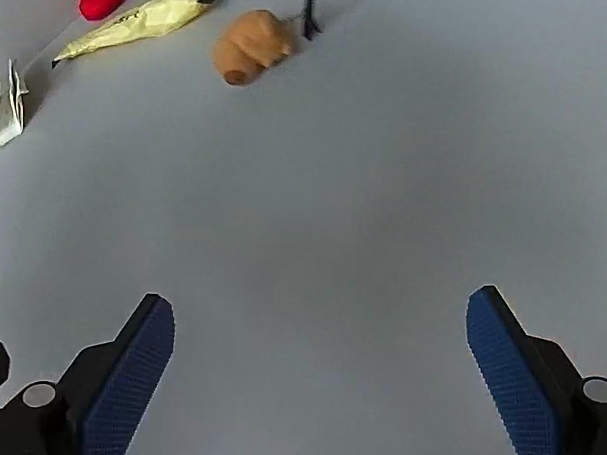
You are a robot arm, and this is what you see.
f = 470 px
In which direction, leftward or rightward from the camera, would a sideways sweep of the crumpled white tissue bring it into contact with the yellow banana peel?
Rightward.

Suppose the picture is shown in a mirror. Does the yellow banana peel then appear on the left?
No.

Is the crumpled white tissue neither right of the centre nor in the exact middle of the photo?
Yes.

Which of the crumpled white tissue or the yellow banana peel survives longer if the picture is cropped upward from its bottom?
The yellow banana peel.

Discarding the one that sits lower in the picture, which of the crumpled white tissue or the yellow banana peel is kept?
The yellow banana peel.

